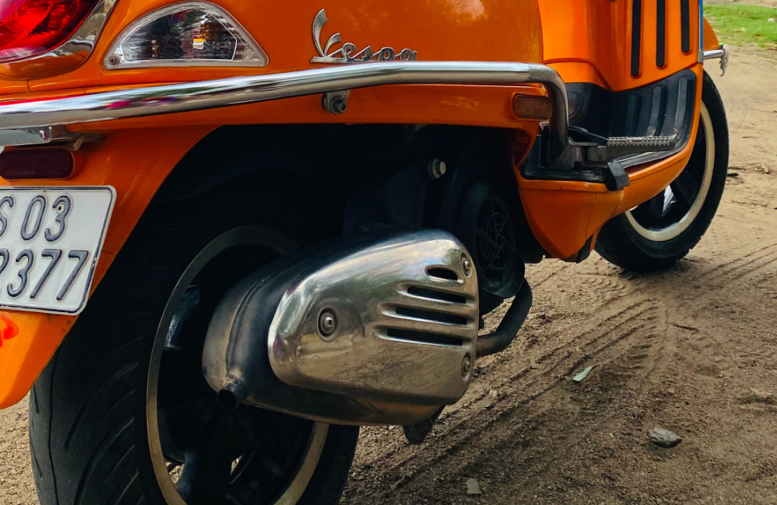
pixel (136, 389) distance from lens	1.2 m
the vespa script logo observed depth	1.3 m
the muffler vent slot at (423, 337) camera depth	1.3 m
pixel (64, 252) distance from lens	1.1 m
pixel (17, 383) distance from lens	1.1 m
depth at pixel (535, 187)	1.6 m
